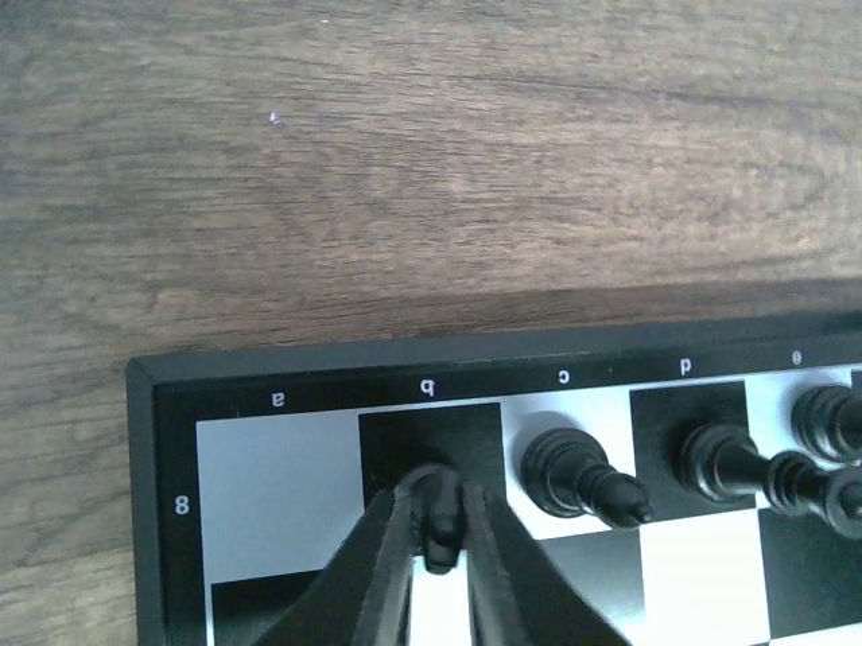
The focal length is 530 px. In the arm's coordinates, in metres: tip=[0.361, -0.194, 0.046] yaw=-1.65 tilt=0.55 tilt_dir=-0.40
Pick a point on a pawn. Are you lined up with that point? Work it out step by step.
Pawn: pixel (570, 481)
Going straight down, the gripper lands at: (439, 519)
Error right in the picture ~ 0.028 m
Error up in the picture ~ 0.004 m
Picture right, in the arm's axes = (cos(yaw), sin(yaw)) = (cos(-1.65), sin(-1.65)) = (-0.079, -0.997)
Picture up, in the arm's axes = (-sin(yaw), cos(yaw)) = (0.997, -0.079)
Move = error right * picture right + error up * picture up = 0.028 * (-0.079, -0.997) + 0.004 * (0.997, -0.079) = (0.002, -0.028) m
Goal = tip + move = (0.361, -0.194) + (0.002, -0.028) = (0.363, -0.222) m
Length of the move = sqrt(0.002**2 + (-0.028)**2) = 0.028 m
Lined up (within 0.02 m)? 0.028 >= 0.02, so no
